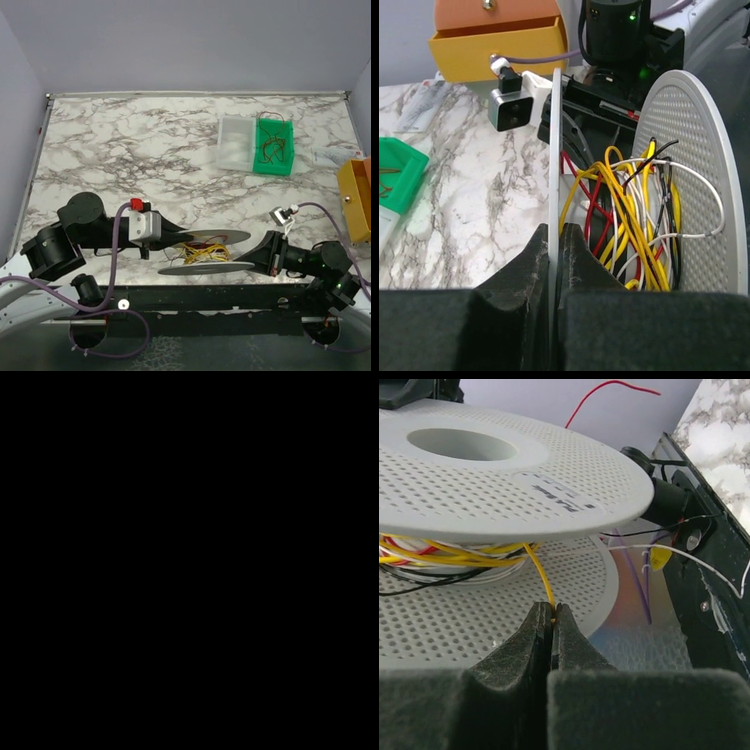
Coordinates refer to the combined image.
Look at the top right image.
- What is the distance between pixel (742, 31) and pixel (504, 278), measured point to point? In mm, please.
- 593 mm
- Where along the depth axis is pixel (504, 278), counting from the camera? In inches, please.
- 3.4 in
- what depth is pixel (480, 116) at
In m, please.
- 0.706 m
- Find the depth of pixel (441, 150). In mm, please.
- 665 mm
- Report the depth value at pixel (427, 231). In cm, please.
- 55.5 cm
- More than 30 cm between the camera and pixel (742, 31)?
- yes
